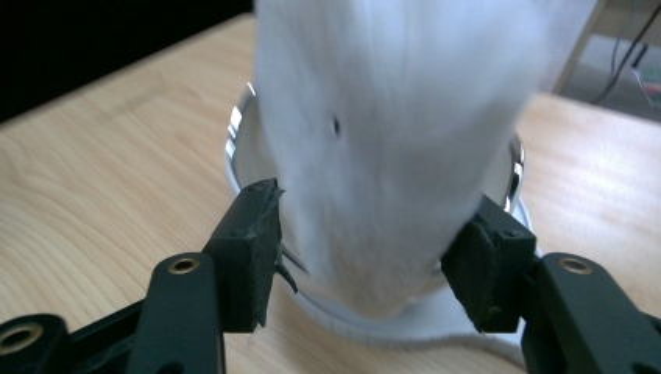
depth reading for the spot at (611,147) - 272 millimetres
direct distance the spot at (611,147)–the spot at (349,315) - 258 millimetres
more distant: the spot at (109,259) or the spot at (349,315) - the spot at (109,259)
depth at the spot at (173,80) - 383 millimetres
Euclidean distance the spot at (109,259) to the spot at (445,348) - 214 millimetres
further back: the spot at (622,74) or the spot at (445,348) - the spot at (622,74)
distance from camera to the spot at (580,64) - 1583 millimetres
